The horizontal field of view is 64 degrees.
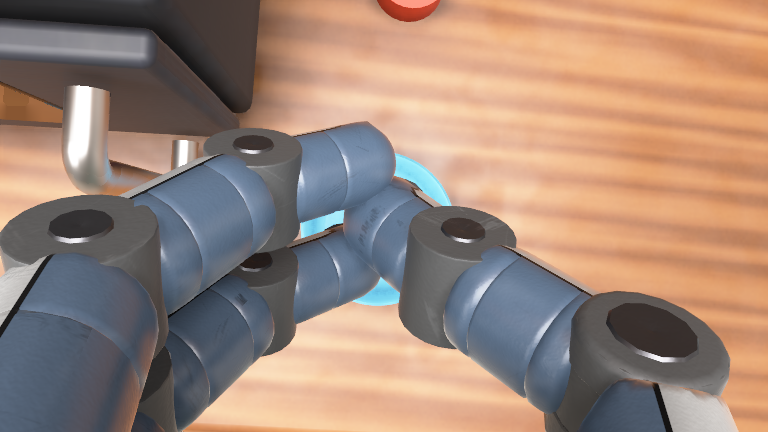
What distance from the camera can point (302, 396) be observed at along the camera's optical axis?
1.395 ft

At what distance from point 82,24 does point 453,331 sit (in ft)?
0.62

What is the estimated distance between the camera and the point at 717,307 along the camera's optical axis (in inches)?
17.57

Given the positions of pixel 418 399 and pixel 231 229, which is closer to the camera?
pixel 231 229

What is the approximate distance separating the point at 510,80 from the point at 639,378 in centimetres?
38.4

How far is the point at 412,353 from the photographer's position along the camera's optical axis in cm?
43.1

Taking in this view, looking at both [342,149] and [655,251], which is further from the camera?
[655,251]

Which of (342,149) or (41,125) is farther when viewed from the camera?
(41,125)

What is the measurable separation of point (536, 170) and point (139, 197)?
1.258 feet

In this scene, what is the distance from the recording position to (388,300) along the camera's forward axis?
15.81 inches

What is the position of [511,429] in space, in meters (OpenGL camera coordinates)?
(0.089, -0.150, -0.435)

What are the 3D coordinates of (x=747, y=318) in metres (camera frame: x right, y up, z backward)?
(0.262, -0.074, -0.448)

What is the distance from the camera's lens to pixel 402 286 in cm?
11.0

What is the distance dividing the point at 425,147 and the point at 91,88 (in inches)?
9.62

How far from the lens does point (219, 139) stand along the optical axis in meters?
0.10

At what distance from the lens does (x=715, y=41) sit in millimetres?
449

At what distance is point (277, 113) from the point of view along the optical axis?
0.43 metres

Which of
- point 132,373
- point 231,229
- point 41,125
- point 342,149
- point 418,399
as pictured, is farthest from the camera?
point 418,399

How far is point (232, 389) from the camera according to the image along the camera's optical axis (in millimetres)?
422

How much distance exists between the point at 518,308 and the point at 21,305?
0.208ft

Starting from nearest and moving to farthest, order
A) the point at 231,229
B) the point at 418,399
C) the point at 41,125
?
the point at 231,229 < the point at 41,125 < the point at 418,399

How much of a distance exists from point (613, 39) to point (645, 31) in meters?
0.02

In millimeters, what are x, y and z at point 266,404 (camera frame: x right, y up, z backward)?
(-80, -129, -423)
